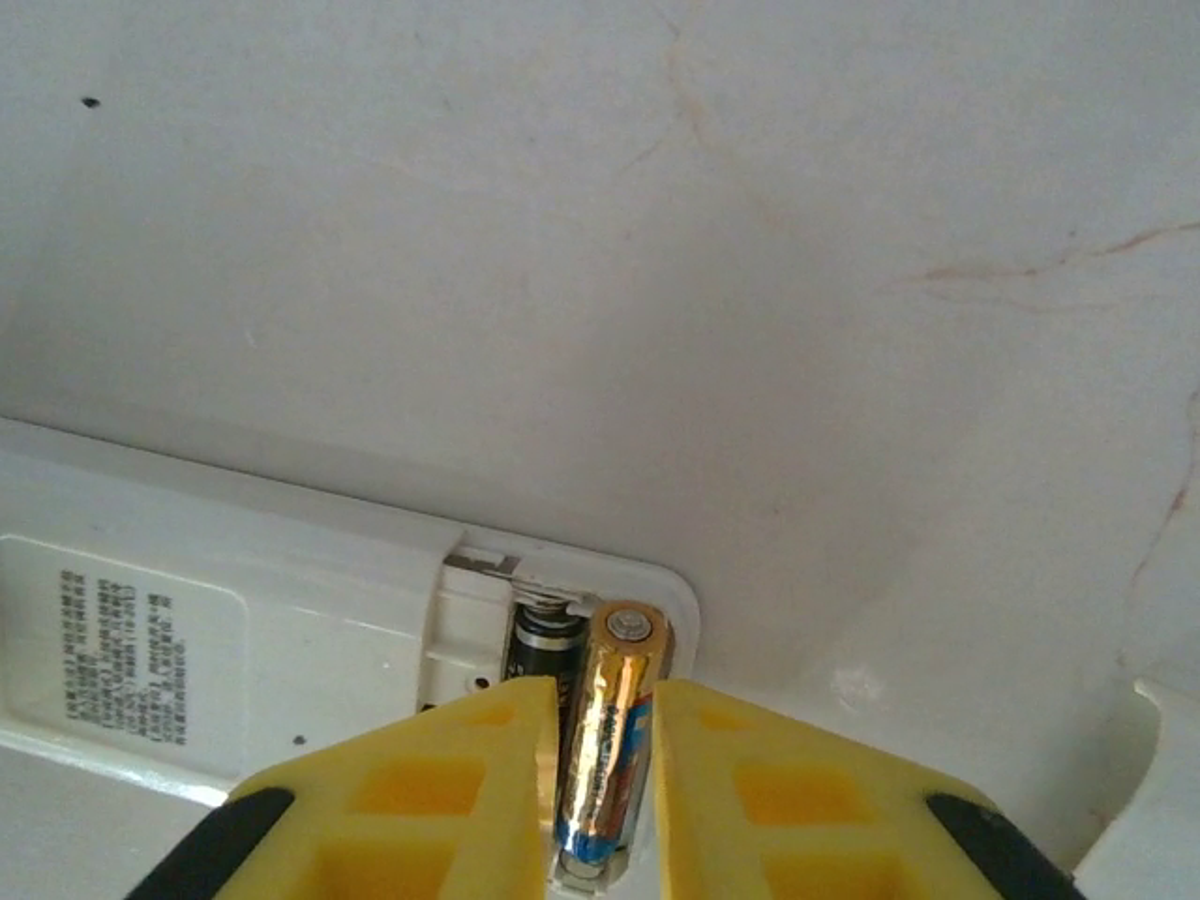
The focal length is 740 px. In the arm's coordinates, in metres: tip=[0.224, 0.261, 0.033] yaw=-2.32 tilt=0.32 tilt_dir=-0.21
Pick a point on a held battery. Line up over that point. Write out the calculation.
Held battery: at (610, 750)
Going straight down, the gripper lands at: (612, 694)
Offset right in the picture ≈ 0.000 m
Offset up in the picture ≈ -0.010 m
Picture right, in the arm's axes = (cos(yaw), sin(yaw)) = (cos(-2.32), sin(-2.32)) = (-0.681, -0.732)
Picture up, in the arm's axes = (-sin(yaw), cos(yaw)) = (0.732, -0.681)
Move = offset right × picture right + offset up × picture up = 0.000 × (-0.681, -0.732) + (-0.010) × (0.732, -0.681) = (-0.007, 0.007) m
Goal = tip + move = (0.224, 0.261) + (-0.007, 0.007) = (0.217, 0.268) m
Distance to move = √((-0.007)² + 0.007²) = 0.010 m
Lined up to begin with (within 0.02 m)? 0.010 < 0.02, so yes
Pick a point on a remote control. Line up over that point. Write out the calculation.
Remote control: at (246, 565)
Going straight down, the gripper lands at: (612, 694)
Offset right in the picture ≈ -0.051 m
Offset up in the picture ≈ 0.015 m
Picture right, in the arm's axes = (cos(yaw), sin(yaw)) = (cos(-2.32), sin(-2.32)) = (-0.681, -0.732)
Picture up, in the arm's axes = (-sin(yaw), cos(yaw)) = (0.732, -0.681)
Move = offset right × picture right + offset up × picture up = -0.051 × (-0.681, -0.732) + 0.015 × (0.732, -0.681) = (0.046, 0.027) m
Goal = tip + move = (0.224, 0.261) + (0.046, 0.027) = (0.270, 0.288) m
Distance to move = √(0.046² + 0.027²) = 0.053 m
Lined up to begin with (within 0.02 m)? 0.053 ≥ 0.02, so no
